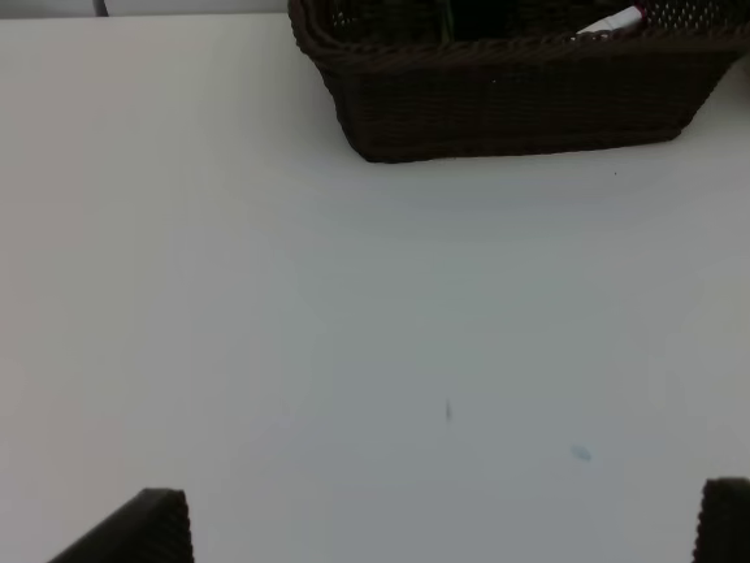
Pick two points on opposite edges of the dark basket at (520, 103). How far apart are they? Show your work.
True span ≈ 25.0 cm
Opposite edges: (324, 81), (719, 81)
Span in the image = 719 − 324 = 395 px
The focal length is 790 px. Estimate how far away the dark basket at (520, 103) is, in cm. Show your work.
Depth = focal length × true span / span in the image = 790 × 25.0 / 395 = 50.0 cm
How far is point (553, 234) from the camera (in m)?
0.513
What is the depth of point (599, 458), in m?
0.421
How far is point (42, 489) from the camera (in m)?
0.393
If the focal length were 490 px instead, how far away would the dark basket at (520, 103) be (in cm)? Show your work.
Depth = focal length × true span / span in the image = 490 × 25.0 / 395 = 31.0 cm
